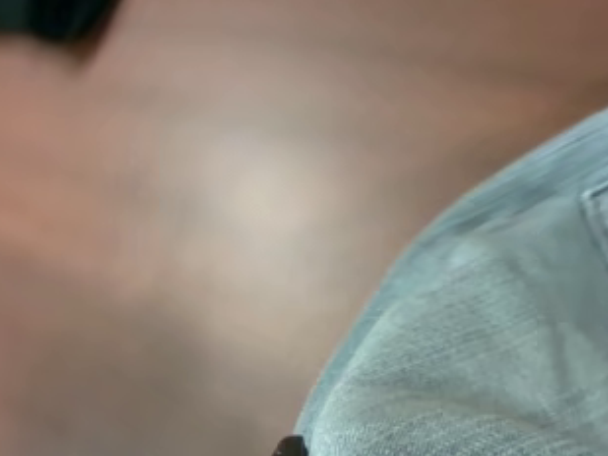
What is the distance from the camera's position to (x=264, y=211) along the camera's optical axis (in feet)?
1.03

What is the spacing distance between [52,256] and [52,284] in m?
0.02

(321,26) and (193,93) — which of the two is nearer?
(321,26)

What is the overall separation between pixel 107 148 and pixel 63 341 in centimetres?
11.0

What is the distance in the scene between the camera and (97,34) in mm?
400

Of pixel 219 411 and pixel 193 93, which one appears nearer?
pixel 219 411

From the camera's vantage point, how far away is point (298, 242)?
0.989 feet

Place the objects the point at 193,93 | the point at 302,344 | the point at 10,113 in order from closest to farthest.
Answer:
the point at 302,344
the point at 193,93
the point at 10,113

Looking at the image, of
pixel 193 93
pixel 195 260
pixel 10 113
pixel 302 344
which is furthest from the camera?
pixel 10 113

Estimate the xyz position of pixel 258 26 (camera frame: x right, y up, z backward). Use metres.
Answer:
(-0.024, 0.108, -0.345)

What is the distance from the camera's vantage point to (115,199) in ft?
1.18

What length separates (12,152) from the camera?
0.41 m

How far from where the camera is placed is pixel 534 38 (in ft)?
0.90

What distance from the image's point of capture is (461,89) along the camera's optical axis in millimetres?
285

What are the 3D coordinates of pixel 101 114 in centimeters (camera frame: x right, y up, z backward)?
(-11.8, 6.6, -38.0)

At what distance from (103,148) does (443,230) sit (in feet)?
0.68

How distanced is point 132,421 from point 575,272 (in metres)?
0.22

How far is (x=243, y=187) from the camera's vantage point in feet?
1.06

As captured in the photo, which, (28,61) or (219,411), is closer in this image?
(219,411)

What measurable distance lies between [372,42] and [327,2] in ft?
0.12

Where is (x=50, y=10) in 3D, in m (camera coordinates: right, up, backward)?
(-0.147, 0.127, -0.382)

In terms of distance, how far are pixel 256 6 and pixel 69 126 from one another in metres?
0.13

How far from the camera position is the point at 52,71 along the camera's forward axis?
1.343ft
